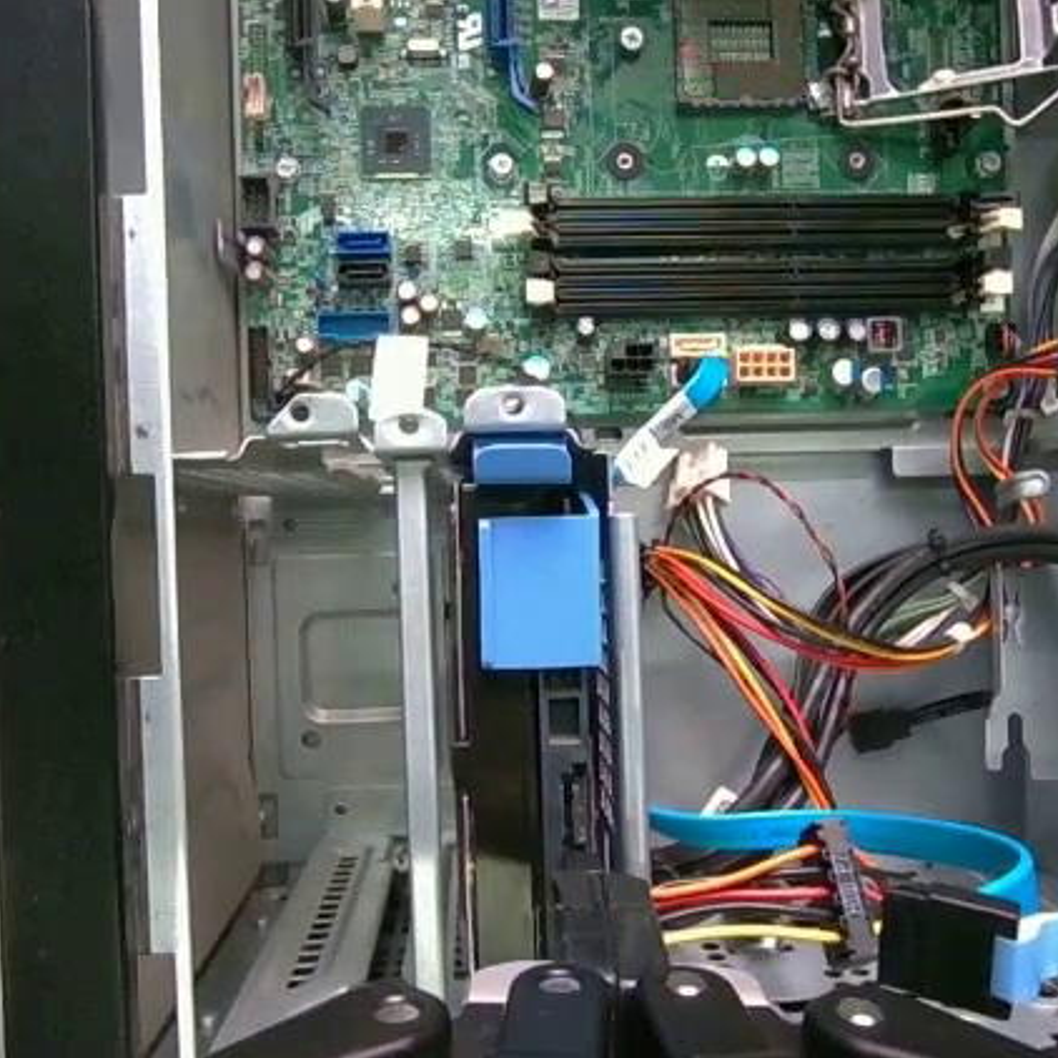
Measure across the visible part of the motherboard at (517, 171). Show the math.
Real size ~ 24.3 cm
Opposite edges: (241, 171), (1006, 171)
Size in pixels = 1006 - 241 = 765 px
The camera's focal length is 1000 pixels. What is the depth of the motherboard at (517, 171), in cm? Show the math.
Depth = focal length * real size / size in pixels = 1000 * 24.3 / 765 = 31.8 cm
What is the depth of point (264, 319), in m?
0.305
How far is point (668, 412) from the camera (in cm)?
26.3
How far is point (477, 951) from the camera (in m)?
0.174
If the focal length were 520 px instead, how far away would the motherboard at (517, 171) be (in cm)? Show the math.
Depth = focal length * real size / size in pixels = 520 * 24.3 / 765 = 16.5 cm
